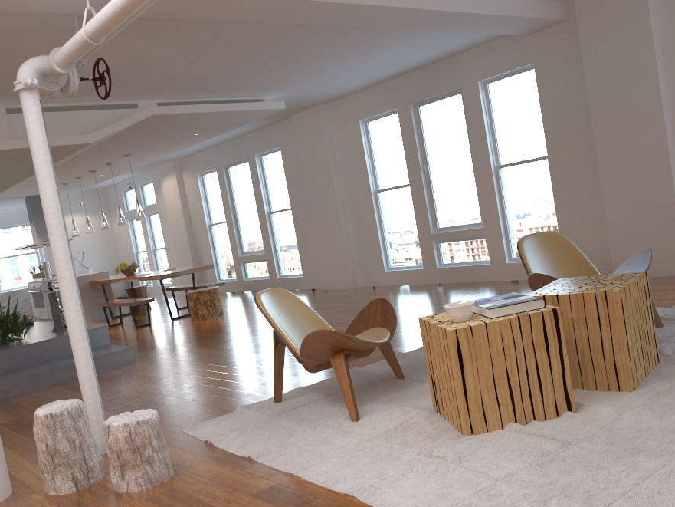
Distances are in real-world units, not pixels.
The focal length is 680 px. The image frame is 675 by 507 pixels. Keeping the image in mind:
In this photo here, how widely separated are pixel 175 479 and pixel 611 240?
17.0ft

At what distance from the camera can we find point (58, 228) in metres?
3.80

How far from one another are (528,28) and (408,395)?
14.9ft

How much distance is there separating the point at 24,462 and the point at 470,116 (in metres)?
6.02

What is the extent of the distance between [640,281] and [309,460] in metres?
1.99

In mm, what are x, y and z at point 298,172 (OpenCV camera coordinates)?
(-615, -1263, 10689)

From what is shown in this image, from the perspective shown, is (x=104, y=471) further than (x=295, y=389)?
No

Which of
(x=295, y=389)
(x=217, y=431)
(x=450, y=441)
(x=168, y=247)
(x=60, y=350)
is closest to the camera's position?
(x=450, y=441)

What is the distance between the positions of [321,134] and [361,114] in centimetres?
78

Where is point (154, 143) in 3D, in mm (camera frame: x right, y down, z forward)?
(-2539, -1529, 9395)

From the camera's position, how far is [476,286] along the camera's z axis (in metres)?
8.01

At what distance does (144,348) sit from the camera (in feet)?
25.2

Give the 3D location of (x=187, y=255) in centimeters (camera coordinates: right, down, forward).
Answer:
(-304, 3, 1368)

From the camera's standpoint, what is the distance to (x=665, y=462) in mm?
2537

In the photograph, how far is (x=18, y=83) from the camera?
374 centimetres

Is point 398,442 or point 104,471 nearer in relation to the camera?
point 398,442

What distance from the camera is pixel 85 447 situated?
3.40 metres

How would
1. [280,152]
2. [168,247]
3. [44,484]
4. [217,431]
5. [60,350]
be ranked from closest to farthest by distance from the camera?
[44,484]
[217,431]
[60,350]
[280,152]
[168,247]

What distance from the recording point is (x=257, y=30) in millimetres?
5554

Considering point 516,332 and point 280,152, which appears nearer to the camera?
point 516,332

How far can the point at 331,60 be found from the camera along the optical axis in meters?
7.16

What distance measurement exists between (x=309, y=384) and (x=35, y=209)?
10654 mm

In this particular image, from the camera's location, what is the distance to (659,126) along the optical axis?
6.32 meters
